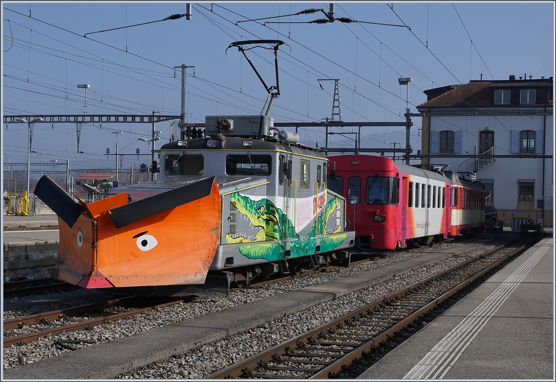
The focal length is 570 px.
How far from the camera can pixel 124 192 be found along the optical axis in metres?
8.52

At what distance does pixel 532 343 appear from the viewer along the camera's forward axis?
727cm

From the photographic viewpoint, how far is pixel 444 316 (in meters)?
8.88

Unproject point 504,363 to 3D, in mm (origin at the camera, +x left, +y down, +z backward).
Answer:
(-2482, 1886, -6270)

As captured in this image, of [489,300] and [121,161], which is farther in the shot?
[121,161]

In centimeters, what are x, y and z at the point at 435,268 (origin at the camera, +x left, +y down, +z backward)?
(-453, 223, -1652)

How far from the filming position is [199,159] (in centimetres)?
1086

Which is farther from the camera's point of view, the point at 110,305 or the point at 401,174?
the point at 401,174

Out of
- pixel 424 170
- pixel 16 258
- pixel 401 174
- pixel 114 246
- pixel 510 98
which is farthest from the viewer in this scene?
pixel 510 98

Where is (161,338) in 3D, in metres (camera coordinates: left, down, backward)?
(1.45, 1.82, -7.08)

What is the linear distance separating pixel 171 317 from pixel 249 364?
2.57m

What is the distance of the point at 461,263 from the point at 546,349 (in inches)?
430

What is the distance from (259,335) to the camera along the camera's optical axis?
7672mm

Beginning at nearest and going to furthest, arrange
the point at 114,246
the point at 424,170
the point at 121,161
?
the point at 114,246, the point at 424,170, the point at 121,161

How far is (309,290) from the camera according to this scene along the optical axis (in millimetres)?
11133

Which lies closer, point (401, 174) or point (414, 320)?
point (414, 320)

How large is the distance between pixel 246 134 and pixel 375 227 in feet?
24.7

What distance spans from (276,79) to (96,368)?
27.6 ft

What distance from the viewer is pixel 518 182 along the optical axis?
46719 mm

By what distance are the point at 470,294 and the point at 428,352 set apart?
5106 millimetres

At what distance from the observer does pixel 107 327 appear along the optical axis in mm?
7750

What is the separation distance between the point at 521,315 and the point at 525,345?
2.18m

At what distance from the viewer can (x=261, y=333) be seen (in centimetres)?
784
